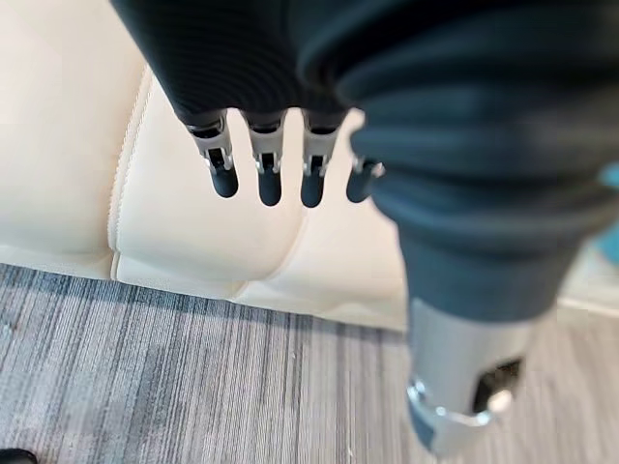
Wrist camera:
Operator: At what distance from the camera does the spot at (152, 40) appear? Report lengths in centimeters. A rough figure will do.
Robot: around 6 centimetres
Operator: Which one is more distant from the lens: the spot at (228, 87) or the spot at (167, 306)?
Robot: the spot at (167, 306)
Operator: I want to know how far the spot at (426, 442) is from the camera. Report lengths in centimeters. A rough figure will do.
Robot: around 9 centimetres
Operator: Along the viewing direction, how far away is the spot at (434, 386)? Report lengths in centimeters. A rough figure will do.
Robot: around 8 centimetres
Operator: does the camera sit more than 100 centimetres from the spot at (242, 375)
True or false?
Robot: false
